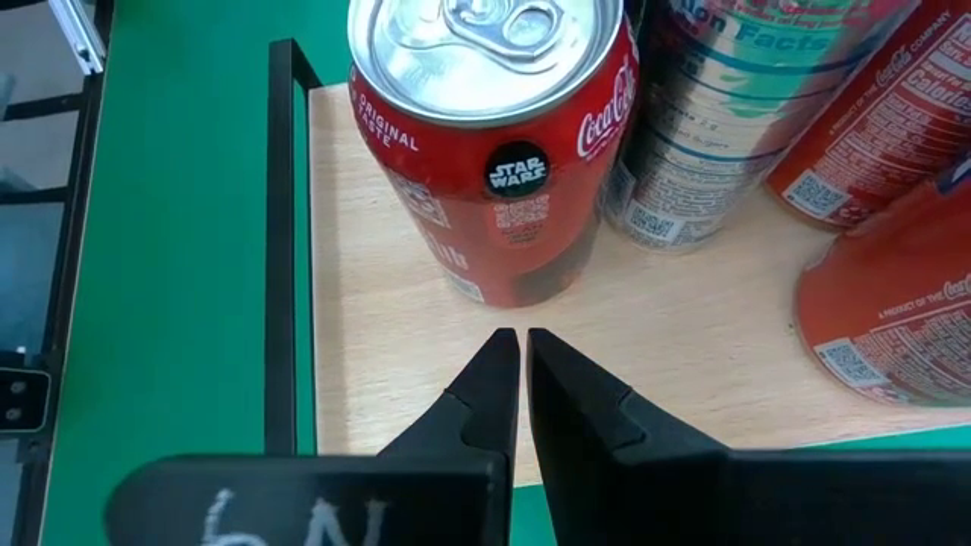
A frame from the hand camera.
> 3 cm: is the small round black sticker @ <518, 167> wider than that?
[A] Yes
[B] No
[B] No
